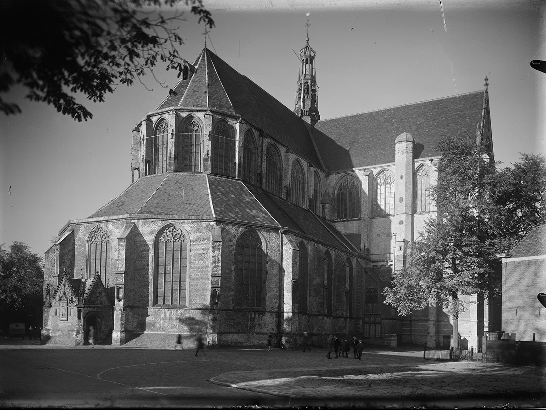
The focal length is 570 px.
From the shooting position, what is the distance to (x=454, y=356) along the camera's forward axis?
29.7 metres

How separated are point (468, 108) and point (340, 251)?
17907mm

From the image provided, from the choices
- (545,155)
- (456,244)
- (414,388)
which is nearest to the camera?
(545,155)

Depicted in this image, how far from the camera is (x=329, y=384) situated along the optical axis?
1572 centimetres

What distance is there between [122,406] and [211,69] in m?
30.7

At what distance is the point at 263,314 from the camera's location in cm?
3200

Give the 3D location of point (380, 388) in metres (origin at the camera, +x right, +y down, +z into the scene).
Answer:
(2.94, 5.00, 15.51)

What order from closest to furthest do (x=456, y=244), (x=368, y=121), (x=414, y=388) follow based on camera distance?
(x=414, y=388) → (x=456, y=244) → (x=368, y=121)

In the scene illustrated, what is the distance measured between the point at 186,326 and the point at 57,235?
10.9 meters

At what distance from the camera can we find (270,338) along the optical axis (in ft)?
103

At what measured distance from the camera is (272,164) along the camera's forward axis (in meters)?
40.9

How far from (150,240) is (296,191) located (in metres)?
16.2

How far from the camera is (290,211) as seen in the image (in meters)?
40.1

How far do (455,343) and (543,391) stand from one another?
19844mm

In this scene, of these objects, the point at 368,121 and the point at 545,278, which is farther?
the point at 368,121

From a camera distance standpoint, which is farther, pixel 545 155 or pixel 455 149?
pixel 455 149

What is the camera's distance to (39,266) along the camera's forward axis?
45422 millimetres

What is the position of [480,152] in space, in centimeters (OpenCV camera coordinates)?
(1330, -339, 3634)

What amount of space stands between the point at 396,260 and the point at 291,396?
33.2 m

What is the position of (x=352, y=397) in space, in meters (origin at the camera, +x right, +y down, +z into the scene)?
(1.70, 4.13, 12.18)

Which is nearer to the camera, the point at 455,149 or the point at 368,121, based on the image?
the point at 455,149

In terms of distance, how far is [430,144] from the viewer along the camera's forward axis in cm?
4678

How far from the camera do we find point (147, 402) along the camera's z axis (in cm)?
1115
